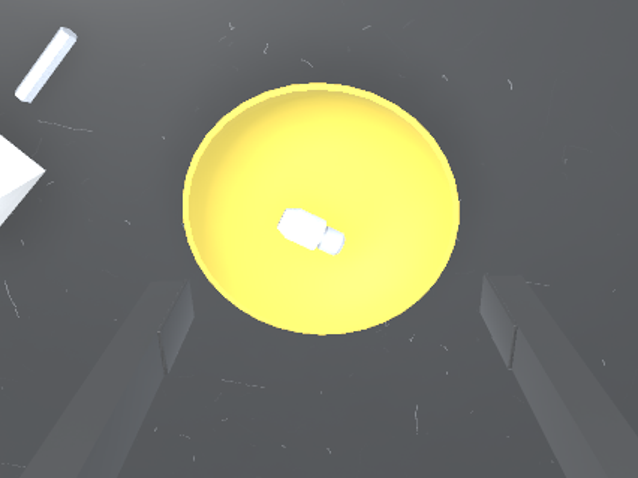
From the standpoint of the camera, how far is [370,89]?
0.828ft

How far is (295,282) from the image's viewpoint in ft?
0.972

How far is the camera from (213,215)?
27.2 cm

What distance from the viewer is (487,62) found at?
0.795 feet

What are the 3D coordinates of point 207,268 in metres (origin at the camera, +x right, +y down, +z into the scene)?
(-0.060, 0.016, 0.270)

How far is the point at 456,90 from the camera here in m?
0.250

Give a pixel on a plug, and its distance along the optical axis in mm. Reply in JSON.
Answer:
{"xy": [310, 231], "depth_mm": 269}

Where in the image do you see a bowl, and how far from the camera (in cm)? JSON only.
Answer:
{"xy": [330, 179], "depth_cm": 27.3}

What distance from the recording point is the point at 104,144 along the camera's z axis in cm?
27.6

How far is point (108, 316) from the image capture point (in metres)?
0.332

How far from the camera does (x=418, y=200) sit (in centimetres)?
26.7
